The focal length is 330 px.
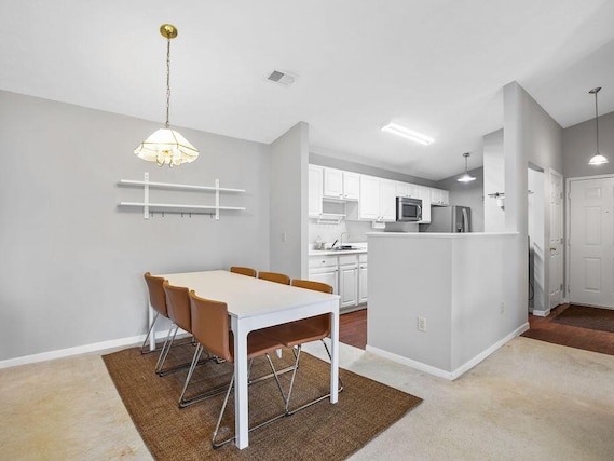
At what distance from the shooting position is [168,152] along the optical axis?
7.54ft

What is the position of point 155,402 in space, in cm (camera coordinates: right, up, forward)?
(-103, -117, 223)

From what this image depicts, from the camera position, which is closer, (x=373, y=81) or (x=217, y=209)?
(x=373, y=81)

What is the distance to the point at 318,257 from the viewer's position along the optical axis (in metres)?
4.26

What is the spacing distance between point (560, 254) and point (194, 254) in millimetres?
5358

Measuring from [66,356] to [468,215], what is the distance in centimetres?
647

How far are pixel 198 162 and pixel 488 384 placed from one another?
352cm

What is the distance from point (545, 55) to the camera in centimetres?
314

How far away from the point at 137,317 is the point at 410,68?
12.0 feet

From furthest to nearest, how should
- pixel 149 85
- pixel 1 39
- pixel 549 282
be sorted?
1. pixel 549 282
2. pixel 149 85
3. pixel 1 39

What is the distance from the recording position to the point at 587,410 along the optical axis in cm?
214

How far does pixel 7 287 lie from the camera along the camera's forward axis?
276cm

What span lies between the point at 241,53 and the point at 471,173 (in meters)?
5.24

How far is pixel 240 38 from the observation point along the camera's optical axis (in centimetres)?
246

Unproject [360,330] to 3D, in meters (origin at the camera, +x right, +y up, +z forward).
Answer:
(0.63, -1.17, 3.80)

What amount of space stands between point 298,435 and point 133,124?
322 centimetres

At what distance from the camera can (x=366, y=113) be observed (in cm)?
380

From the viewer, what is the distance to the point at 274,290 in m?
2.42

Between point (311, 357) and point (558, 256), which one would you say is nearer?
point (311, 357)

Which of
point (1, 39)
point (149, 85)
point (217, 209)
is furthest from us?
point (217, 209)

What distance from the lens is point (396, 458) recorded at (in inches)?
66.7

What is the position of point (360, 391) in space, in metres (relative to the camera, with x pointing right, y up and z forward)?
(0.39, -1.17, 2.38)
